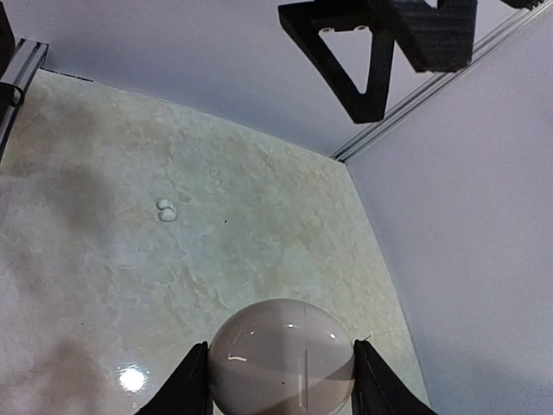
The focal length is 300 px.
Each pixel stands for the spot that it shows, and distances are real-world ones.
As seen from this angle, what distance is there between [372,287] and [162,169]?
44.1 cm

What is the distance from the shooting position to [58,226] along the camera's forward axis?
239 millimetres

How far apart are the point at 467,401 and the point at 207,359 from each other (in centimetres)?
67.2

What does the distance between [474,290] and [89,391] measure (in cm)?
64.9

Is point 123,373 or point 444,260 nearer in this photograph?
point 123,373

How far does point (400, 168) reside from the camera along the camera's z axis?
2.193 ft

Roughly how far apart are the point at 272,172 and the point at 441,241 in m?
0.39

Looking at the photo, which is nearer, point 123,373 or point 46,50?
point 123,373

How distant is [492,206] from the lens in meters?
0.49

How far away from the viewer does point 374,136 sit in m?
0.72

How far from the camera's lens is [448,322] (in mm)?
524

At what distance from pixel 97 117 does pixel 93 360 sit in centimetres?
29.6

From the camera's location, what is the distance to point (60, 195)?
0.832ft

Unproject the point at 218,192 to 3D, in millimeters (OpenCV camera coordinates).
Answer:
(-85, -20, 412)

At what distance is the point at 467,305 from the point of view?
0.50m

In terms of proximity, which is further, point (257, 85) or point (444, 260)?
point (444, 260)

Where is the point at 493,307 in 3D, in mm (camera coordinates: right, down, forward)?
(434, 203, 459)

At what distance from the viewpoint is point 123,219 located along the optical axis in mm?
295

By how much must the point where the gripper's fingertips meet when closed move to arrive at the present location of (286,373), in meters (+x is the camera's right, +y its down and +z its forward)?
(0.001, -0.004, -0.017)

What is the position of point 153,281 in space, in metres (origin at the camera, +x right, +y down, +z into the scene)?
(-0.131, 0.079, 0.284)

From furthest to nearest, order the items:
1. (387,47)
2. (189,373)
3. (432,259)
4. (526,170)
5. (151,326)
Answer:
1. (432,259)
2. (526,170)
3. (151,326)
4. (387,47)
5. (189,373)

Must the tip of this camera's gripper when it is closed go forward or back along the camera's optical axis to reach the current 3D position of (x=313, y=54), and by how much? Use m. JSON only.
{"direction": "forward", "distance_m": 0.038}

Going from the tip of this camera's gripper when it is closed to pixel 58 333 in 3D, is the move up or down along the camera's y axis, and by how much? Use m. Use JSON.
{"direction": "down", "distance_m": 0.059}

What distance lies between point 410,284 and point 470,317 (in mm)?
160

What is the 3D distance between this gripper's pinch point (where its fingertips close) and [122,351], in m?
0.21

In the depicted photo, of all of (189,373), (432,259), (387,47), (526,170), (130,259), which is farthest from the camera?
(432,259)

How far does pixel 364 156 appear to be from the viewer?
0.75 metres
